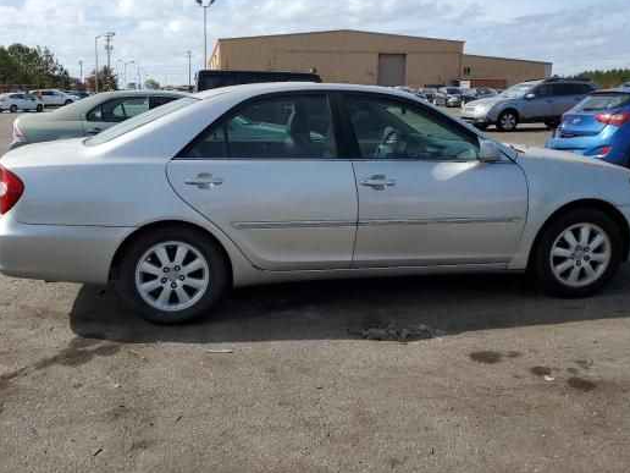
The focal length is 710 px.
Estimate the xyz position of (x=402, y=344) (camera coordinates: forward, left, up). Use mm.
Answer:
(4447, -543, -670)

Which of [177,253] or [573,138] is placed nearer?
[177,253]

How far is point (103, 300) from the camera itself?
5212 mm

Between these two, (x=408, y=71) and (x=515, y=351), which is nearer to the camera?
(x=515, y=351)

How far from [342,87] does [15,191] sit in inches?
90.0

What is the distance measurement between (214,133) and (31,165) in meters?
1.18

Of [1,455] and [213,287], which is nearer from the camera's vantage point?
[1,455]

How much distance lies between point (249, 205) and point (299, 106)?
802 mm

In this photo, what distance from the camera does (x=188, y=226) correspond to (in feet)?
15.0

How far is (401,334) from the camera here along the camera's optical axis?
4.60 meters

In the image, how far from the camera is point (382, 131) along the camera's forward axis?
4.95 m

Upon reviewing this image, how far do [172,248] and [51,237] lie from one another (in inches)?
29.6

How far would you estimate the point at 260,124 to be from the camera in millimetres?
4757

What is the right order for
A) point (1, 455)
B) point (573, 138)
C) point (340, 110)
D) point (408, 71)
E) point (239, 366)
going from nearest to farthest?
1. point (1, 455)
2. point (239, 366)
3. point (340, 110)
4. point (573, 138)
5. point (408, 71)

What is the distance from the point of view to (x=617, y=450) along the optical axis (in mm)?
3215

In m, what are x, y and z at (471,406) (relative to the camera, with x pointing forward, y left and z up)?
(3.61, -0.79, -0.86)

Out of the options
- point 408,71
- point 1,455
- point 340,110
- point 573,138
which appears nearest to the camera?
point 1,455

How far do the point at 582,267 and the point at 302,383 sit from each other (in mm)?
2540

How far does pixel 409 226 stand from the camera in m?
4.83

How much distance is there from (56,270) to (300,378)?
5.76 ft

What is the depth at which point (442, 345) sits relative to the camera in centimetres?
444

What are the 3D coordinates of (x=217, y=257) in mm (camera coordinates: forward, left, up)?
(4636, 636, -136)

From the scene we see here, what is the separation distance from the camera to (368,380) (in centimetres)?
389
